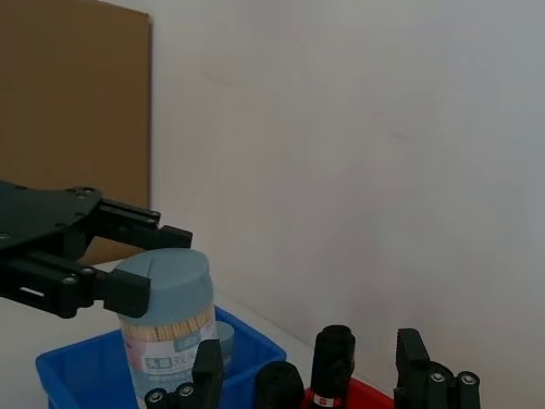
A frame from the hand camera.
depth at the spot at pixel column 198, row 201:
0.842 m.
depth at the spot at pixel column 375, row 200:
0.559 m.
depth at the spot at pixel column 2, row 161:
0.753 m.
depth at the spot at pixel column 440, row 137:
0.486 m.
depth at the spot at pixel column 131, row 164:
0.910 m.
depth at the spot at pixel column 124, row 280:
0.194 m.
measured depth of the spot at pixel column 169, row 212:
0.926 m.
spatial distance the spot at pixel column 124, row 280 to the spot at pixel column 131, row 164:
0.760 m.
